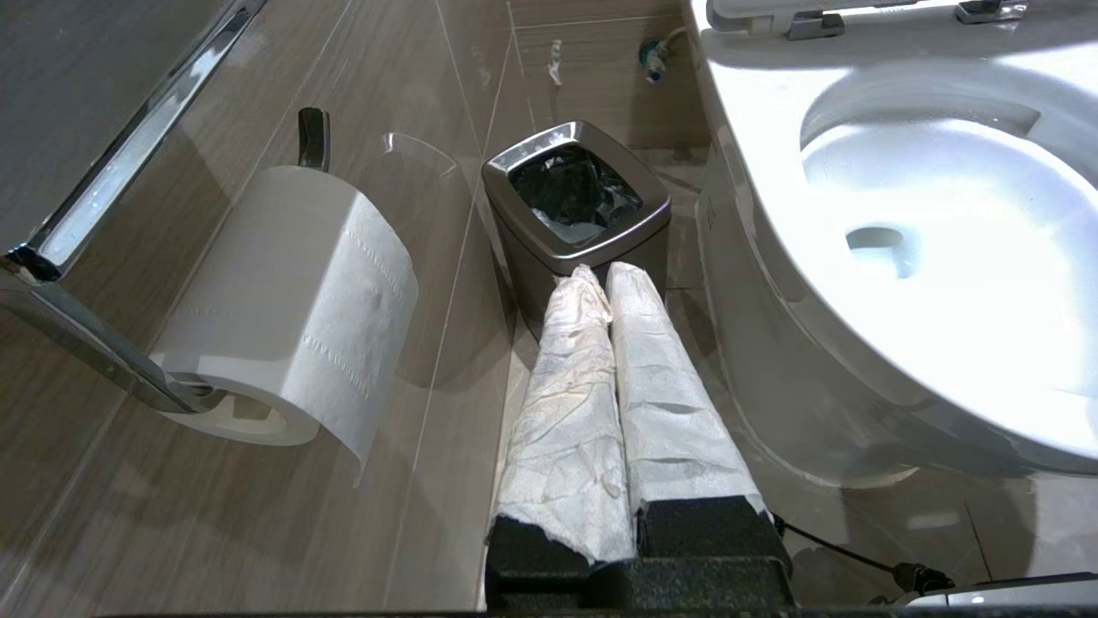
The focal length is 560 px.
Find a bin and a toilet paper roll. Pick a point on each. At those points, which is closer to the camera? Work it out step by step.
Bin: pixel (577, 198), depth ≈ 78.8 cm
Toilet paper roll: pixel (292, 316), depth ≈ 21.6 cm
Compare the depths: 21.6 < 78.8
Closer to the camera: toilet paper roll
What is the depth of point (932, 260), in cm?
63.8
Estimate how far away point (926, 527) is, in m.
0.744
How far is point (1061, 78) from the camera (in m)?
0.521
